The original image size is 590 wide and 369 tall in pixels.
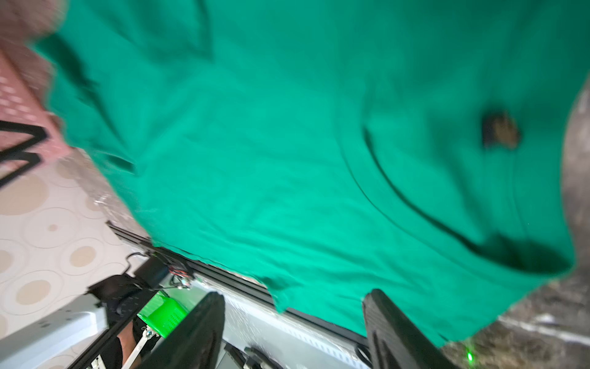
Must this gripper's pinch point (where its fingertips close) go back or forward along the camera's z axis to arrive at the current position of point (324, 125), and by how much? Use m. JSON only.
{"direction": "forward", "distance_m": 0.044}

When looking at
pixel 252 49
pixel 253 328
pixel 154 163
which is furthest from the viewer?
pixel 253 328

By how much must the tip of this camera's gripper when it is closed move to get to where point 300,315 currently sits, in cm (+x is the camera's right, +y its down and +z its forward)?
(1.0, 15.4, 24.7)

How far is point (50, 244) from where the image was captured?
567 mm

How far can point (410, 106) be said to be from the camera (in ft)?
0.370

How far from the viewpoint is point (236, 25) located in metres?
0.130

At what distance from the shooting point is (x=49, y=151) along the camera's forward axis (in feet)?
1.298

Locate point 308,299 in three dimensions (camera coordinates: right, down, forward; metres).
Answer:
(0.020, 0.150, 0.285)

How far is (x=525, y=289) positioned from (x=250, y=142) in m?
0.220

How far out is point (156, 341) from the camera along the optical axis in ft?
3.831

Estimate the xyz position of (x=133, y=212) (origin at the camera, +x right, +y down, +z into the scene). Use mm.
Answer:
(-360, 61, 462)

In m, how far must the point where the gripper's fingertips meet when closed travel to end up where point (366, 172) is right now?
0.091

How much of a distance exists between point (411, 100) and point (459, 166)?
0.046 meters

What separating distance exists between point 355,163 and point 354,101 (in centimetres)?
3.9

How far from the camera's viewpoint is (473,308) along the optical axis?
16.8 cm

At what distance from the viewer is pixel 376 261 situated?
0.187 meters

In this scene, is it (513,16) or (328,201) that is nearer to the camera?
(513,16)

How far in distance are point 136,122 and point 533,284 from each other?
38.4cm

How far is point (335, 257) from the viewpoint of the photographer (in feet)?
0.694

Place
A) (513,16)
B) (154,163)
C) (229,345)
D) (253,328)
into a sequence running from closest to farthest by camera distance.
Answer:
(513,16)
(154,163)
(253,328)
(229,345)

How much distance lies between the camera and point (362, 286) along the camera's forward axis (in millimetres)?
217

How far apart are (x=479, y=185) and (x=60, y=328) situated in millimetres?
610

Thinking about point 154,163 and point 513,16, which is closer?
point 513,16

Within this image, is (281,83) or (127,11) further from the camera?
(127,11)

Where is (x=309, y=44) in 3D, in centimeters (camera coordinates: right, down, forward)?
(0.9, -7.4, 11.7)

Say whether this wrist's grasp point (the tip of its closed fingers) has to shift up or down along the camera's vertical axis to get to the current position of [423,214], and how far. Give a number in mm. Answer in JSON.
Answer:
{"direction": "up", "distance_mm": 30}

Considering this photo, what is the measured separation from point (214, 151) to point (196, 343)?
164mm
